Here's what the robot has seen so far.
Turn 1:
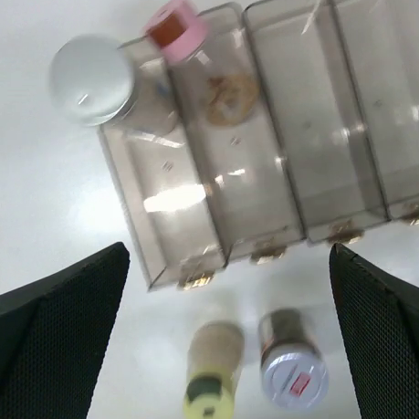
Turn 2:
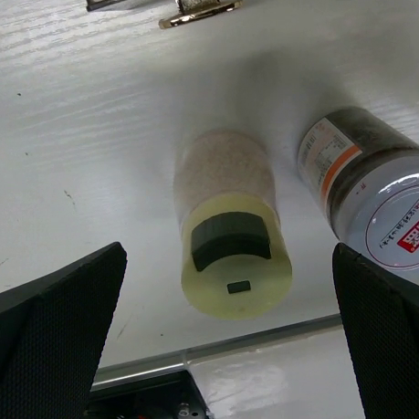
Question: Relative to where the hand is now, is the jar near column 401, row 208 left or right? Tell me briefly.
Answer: Should be right.

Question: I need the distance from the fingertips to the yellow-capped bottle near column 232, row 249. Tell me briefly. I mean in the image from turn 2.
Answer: Looks like 0.9 cm.

